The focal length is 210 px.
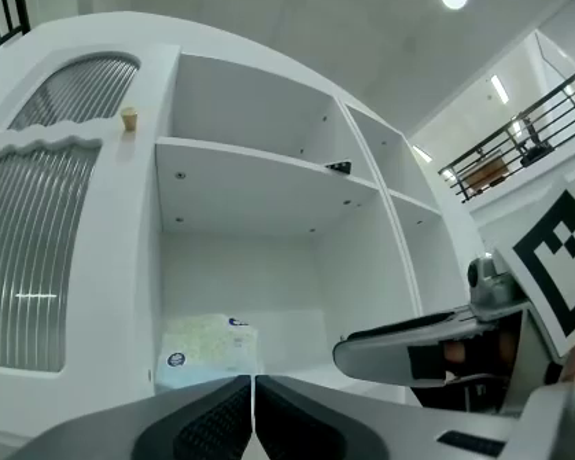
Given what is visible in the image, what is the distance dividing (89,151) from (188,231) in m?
0.265

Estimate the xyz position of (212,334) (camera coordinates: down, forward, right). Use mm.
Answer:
(127, 219, -90)

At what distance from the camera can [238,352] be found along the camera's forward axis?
0.682 feet

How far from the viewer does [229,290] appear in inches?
15.94

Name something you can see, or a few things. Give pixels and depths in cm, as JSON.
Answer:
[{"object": "pack", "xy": [207, 350], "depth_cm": 20.6}]

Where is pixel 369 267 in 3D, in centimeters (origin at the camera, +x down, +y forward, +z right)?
(6.8, 40.3, 16.4)

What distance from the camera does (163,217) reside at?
35.2 cm

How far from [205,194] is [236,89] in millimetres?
317

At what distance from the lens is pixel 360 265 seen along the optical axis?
0.425 metres

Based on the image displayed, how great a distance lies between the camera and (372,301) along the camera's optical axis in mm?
381

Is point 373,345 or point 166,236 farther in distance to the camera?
point 166,236

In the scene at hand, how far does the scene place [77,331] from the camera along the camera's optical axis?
9.5 cm

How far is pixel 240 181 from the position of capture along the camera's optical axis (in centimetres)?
32.3

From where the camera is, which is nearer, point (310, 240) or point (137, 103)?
point (137, 103)

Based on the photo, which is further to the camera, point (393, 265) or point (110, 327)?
point (393, 265)

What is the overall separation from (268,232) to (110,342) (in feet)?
1.317

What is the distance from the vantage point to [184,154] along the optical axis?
24.9 cm

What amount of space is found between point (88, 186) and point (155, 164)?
10.2 centimetres
